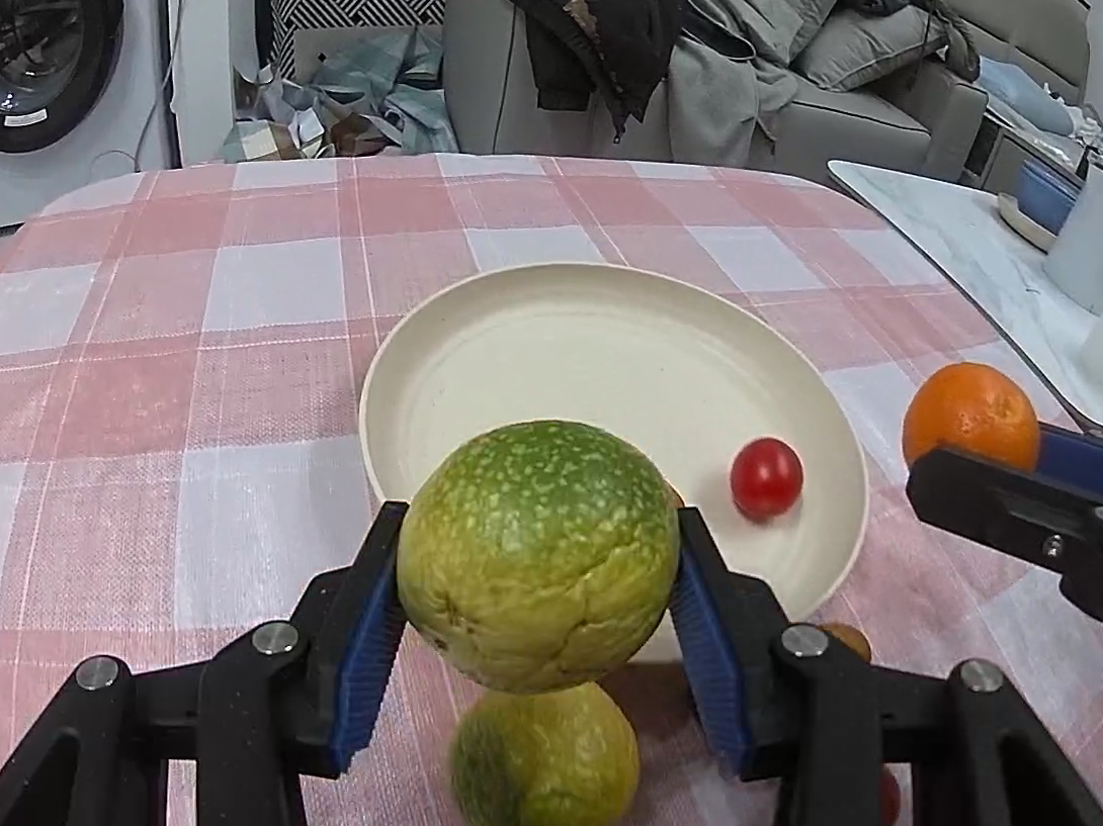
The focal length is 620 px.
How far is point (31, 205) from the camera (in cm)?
96.8
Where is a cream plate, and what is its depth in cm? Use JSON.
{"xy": [644, 356], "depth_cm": 29.0}
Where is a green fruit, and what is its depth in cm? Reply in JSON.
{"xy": [542, 538], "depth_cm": 8.6}
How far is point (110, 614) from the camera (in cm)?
15.6
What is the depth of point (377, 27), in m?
1.505
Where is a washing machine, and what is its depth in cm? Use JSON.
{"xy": [41, 122], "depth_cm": 85.4}
